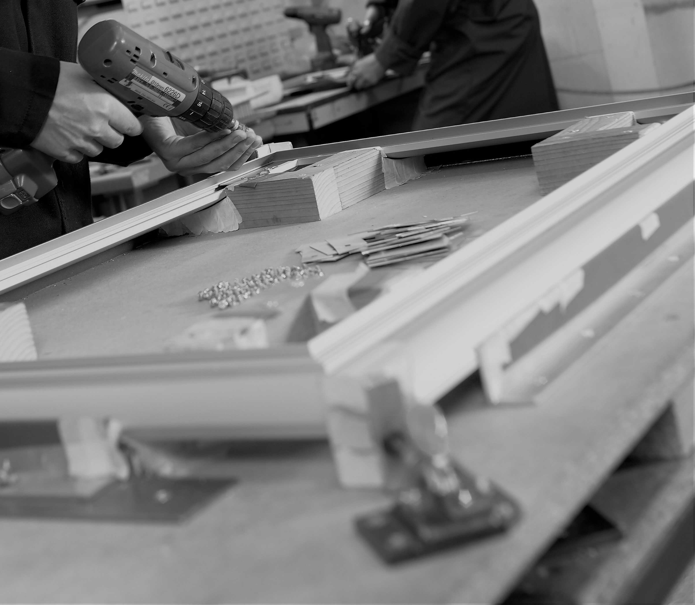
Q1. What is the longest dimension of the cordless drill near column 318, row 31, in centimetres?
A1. 19.2 centimetres

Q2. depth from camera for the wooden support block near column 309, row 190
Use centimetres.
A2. 162.1 centimetres

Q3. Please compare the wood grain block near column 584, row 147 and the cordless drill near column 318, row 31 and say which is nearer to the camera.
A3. the wood grain block

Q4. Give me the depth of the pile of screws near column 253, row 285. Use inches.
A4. 54.1 inches

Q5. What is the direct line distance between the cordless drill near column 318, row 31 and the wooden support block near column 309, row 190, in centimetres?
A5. 221.6 centimetres

